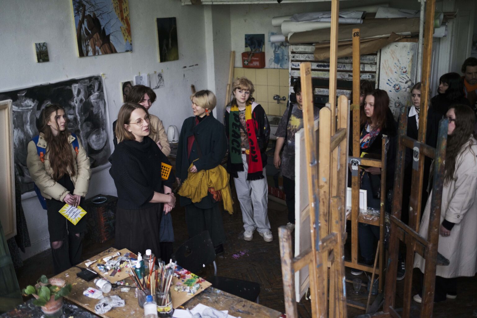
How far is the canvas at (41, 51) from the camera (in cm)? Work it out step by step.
Endpoints: (40, 42), (43, 62)
Real span ~ 19.7 cm
Span in pixels = sqrt((43 - 40)**2 + (62 - 42)**2) = 20 px
Focal length ~ 460 px
Depth = focal length * real span / span in pixels = 460 * 19.7 / 20 = 453.1 cm
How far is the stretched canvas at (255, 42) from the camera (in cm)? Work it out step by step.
Endpoints: (244, 43), (264, 43)
Real span ~ 23.8 cm
Span in pixels = 264 - 244 = 20 px
Depth = focal length * real span / span in pixels = 460 * 23.8 / 20 = 547.4 cm
